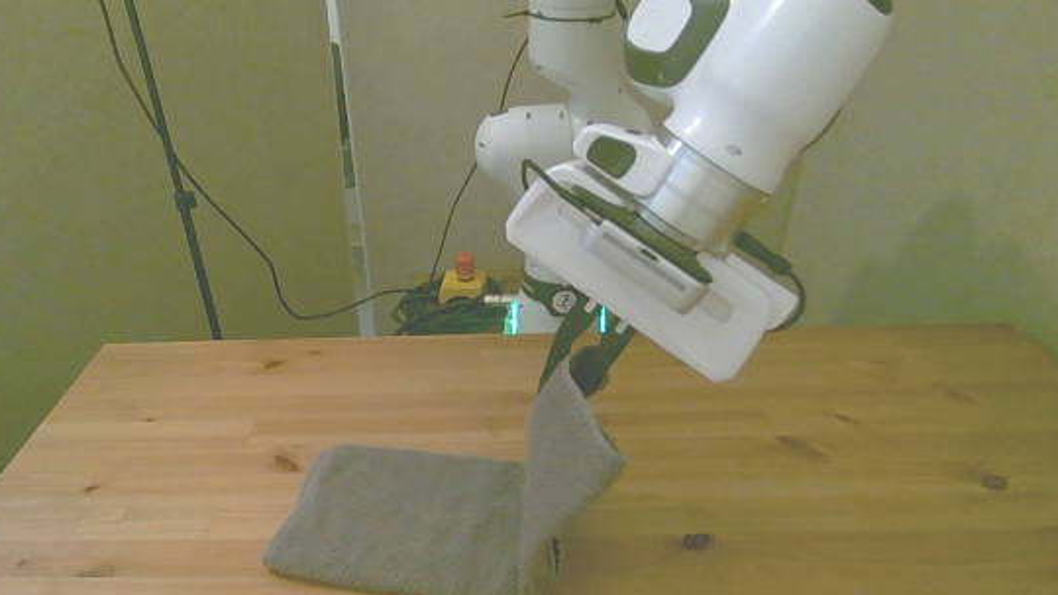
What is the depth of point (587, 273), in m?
0.564
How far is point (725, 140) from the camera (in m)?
0.481
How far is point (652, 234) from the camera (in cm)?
52.6
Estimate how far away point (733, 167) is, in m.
0.483
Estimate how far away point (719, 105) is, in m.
0.480
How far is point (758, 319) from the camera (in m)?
0.531
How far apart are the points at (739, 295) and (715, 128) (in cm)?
11.4
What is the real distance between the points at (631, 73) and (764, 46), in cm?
11.7
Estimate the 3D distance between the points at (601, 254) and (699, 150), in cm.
9.9
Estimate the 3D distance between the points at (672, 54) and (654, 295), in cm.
15.9
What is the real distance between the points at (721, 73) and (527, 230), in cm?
16.3
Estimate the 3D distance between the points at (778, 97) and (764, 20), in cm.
4.6
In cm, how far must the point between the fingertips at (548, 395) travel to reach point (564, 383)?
2.5
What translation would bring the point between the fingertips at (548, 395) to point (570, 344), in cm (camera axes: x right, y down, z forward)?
1.2, -3.9, -3.4
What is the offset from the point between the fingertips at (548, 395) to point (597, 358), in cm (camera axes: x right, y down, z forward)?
3.2, -2.9, -3.8
